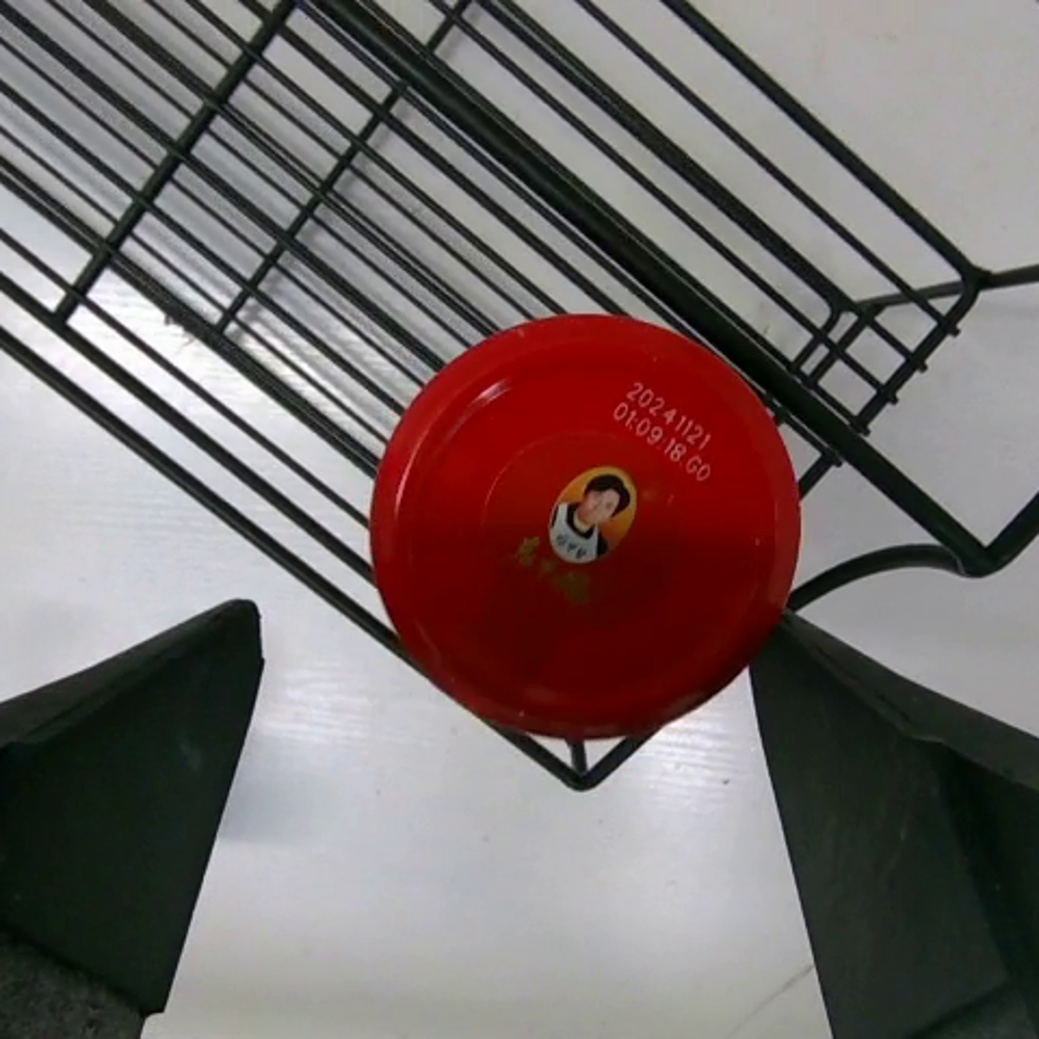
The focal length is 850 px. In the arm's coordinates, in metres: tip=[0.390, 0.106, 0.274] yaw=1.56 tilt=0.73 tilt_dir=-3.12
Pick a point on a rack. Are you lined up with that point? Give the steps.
Rack: at (247, 215)
Going straight down, the gripper lands at: (500, 622)
Error right in the image ≈ -0.130 m
Error up in the image ≈ 0.118 m
Image right, in the arm's axes = (cos(yaw), sin(yaw)) = (cos(1.56), sin(1.56)) = (0.011, 1.000)
Image up, in the arm's axes = (-sin(yaw), cos(yaw)) = (-1.000, 0.011)
Move = error right · image right + error up · image up = -0.130 · (0.011, 1.000) + 0.118 · (-1.000, 0.011) = (-0.119, -0.129) m
Goal = tip + move = (0.390, 0.106) + (-0.119, -0.129) = (0.271, -0.023) m
Length of the move = √((-0.119)² + (-0.129)²) = 0.176 m
Lined up (within 0.02 m)? 0.176 ≥ 0.02, so no
